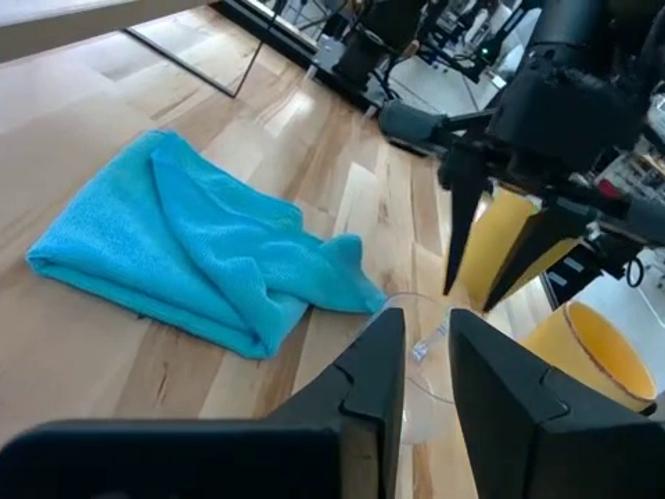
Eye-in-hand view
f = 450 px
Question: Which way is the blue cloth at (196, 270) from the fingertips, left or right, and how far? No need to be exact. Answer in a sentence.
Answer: To line the gripper up with the blue cloth at (196, 270), it needs to move 13 cm to the left.

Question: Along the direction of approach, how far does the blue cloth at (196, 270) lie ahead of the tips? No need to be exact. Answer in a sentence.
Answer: The remaining forward travel before the fingers are even with the blue cloth at (196, 270) is 15 cm.

